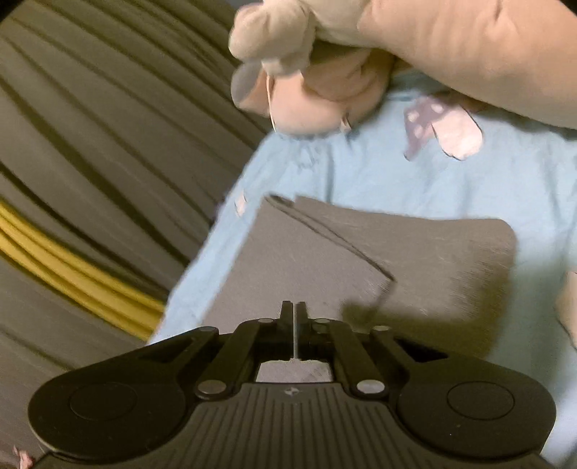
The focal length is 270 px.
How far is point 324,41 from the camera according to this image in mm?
211

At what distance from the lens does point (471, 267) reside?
134mm

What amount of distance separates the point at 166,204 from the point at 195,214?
140 millimetres

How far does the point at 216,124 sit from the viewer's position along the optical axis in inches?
41.12

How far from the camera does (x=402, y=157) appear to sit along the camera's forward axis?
0.747ft

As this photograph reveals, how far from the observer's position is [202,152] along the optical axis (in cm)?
105.8

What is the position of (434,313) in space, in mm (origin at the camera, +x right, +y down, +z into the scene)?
(87, 43, 144)

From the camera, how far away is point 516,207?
0.127 metres

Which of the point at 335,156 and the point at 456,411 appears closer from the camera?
the point at 456,411

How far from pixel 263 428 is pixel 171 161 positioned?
1.157 metres

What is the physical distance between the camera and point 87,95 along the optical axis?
721 millimetres

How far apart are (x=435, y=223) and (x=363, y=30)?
6.73 inches

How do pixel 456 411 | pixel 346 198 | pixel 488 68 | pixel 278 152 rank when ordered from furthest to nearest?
pixel 278 152, pixel 346 198, pixel 488 68, pixel 456 411

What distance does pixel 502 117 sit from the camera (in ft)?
0.508

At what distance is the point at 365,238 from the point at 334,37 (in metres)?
0.192

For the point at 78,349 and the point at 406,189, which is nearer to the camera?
the point at 406,189

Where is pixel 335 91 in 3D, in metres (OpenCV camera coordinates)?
(0.047, -0.171, 0.261)

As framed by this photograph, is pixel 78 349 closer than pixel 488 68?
No

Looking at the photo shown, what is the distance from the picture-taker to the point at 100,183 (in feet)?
2.844

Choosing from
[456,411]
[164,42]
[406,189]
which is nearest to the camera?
[456,411]

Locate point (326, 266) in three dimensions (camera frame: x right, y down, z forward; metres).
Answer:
(0.025, 0.017, 0.204)

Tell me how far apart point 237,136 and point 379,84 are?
3.151 ft

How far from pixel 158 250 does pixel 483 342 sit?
1150 mm
